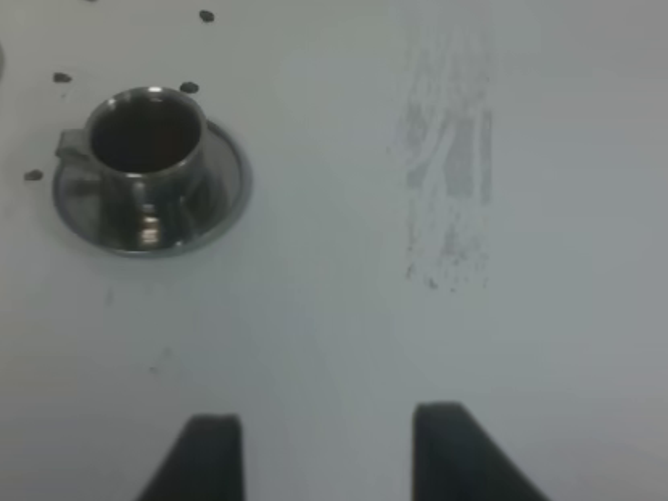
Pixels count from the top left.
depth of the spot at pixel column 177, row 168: 44.0 cm.
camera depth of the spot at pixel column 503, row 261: 46.3 cm.
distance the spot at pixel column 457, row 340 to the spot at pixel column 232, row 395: 10.1 cm.
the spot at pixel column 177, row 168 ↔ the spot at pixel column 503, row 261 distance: 15.7 cm.
